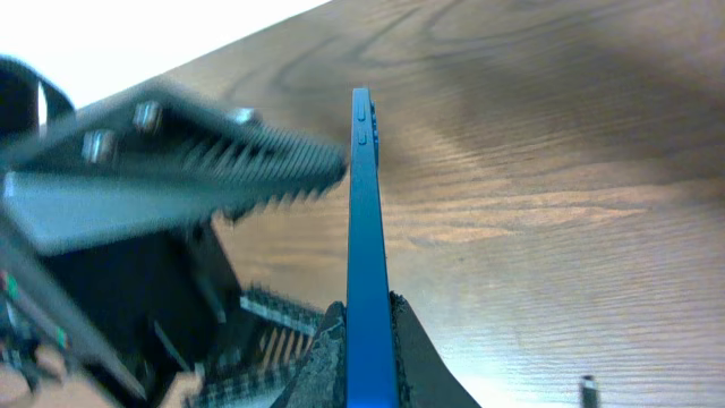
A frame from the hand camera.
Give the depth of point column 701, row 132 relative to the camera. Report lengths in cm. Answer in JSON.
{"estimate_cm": 31.6}
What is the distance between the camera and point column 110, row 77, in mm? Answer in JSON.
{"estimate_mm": 603}
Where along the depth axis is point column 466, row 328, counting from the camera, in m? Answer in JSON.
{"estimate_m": 0.349}
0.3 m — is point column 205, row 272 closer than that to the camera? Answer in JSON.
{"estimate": true}
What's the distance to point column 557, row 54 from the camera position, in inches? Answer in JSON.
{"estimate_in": 14.7}
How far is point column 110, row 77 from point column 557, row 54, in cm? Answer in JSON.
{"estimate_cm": 65.9}
